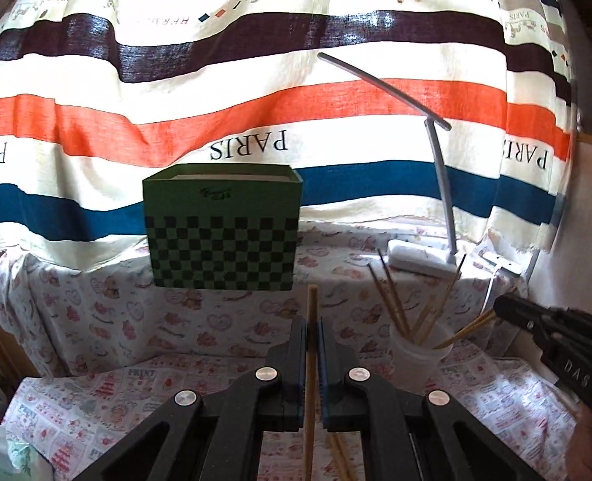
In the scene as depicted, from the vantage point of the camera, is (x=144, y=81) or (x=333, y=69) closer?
(x=144, y=81)

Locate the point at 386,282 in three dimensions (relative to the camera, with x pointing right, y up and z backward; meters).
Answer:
(0.129, -0.058, -0.349)

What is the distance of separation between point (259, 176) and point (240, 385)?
33.3cm

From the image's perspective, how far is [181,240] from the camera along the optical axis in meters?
0.262

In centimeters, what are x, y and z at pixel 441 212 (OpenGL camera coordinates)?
(24.4, 5.0, -38.7)

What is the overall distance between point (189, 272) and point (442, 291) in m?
0.374

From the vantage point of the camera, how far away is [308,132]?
1.256 ft

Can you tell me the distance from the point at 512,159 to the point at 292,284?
0.433 meters

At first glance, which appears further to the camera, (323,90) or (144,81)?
(323,90)

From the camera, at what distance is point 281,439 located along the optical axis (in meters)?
0.241

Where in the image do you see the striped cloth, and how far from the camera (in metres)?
(242, 114), 0.327 metres

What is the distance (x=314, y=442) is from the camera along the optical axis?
0.241 meters

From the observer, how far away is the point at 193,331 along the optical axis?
33.6cm

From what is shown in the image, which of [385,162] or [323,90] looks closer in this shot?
[323,90]

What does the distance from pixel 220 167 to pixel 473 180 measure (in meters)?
0.375

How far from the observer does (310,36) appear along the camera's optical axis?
298 mm

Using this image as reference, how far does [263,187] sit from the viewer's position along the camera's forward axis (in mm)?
252

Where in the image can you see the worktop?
(98, 405)

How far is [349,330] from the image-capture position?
373 mm
